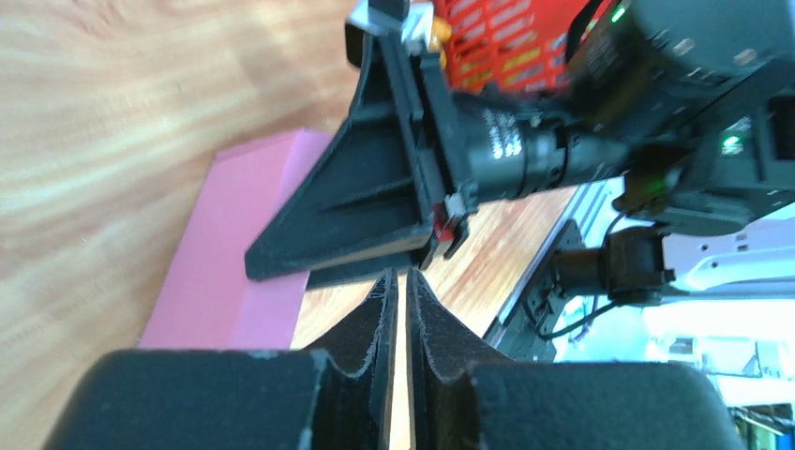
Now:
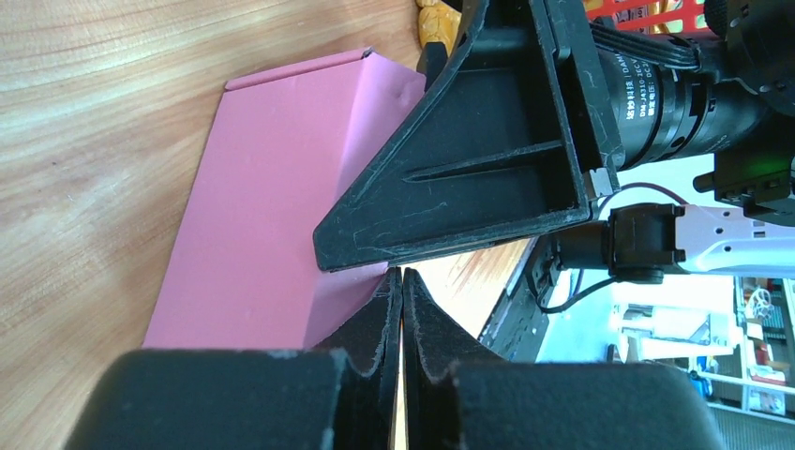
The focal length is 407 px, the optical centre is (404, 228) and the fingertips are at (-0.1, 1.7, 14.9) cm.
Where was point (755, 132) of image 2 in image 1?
[633, 159]
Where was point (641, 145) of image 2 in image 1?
[519, 176]
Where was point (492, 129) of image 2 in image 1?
[377, 174]
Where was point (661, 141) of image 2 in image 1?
[534, 172]
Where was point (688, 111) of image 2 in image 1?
[553, 147]
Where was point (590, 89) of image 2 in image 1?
[447, 139]
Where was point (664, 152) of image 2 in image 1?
[548, 180]
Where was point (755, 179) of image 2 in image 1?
[647, 197]
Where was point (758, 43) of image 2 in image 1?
[586, 94]
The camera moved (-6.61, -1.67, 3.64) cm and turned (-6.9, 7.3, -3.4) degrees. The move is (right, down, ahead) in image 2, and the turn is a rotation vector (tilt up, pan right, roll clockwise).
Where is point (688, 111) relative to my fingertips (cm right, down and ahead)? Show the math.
In image 1: (553, 147)
Lens distortion: small
Without the rotation = (553, 147) rotated by (6.9, -7.3, 3.4) degrees = (506, 106)
Shift in x = 506 − 688 = -182 px
Pixels from centre = 506 − 404 = 102 px
Depth = (focal length × move right − pixels from centre × move ahead) ÷ shift = (407 × (-6.61) − 102 × 3.64) ÷ (-182) = (-2690.27 − 371.28) ÷ (-182) = -3061.55 ÷ (-182) = 16.8 cm
Right of the camera ≈ 11.9 cm
Down from the camera ≈ -4.9 cm
Offset = (right, down, depth) − fingertips = (11.9, -4.9, 16.8) − (-0.1, 1.7, 14.9) = (12.0, -6.6, 1.9) cm
Between the fingers? no
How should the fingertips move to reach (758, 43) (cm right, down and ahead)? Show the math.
In image 1: (586, 94)
Lens distortion: small
Without the rotation = (586, 94) rotated by (6.9, -7.3, 3.4) degrees = (542, 55)
Shift in x = 542 − 758 = -216 px
Pixels from centre = 542 − 404 = 138 px
Depth = (focal length × move right − pixels from centre × move ahead) ÷ shift = (407 × (-6.61) − 138 × 3.64) ÷ (-216) = (-2690.27 − 502.32) ÷ (-216) = -3192.59 ÷ (-216) = 14.8 cm
Right of the camera ≈ 13.1 cm
Down from the camera ≈ -6.8 cm
Offset = (right, down, depth) − fingertips = (13.1, -6.8, 14.8) − (-0.1, 1.7, 14.9) = (13.2, -8.5, -0.1) cm
Between the fingers? no
